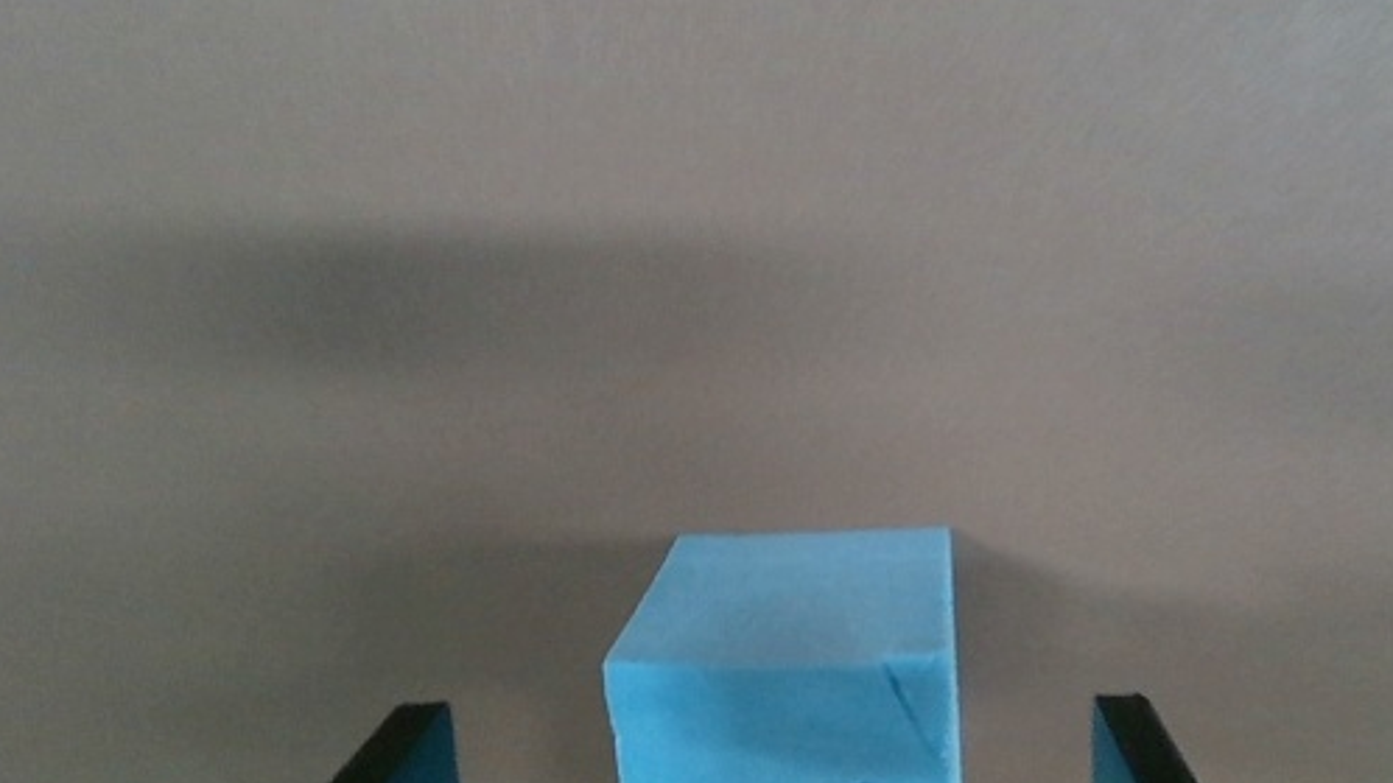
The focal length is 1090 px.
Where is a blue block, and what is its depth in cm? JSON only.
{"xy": [781, 683], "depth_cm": 18.1}
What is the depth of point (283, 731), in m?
0.263
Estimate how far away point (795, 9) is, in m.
0.220
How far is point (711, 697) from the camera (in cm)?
18.3
